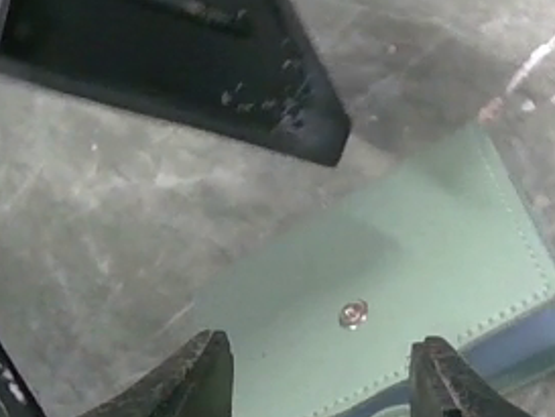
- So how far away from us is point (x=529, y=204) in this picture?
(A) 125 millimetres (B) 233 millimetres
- B
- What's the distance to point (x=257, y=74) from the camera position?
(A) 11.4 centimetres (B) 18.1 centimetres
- B
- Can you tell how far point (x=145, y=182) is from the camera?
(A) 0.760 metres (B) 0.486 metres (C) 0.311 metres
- C
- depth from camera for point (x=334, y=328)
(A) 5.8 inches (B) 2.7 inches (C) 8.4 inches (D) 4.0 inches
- C
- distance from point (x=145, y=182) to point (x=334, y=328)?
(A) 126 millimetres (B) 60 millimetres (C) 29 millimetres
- A
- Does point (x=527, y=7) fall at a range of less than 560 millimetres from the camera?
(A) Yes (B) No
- A
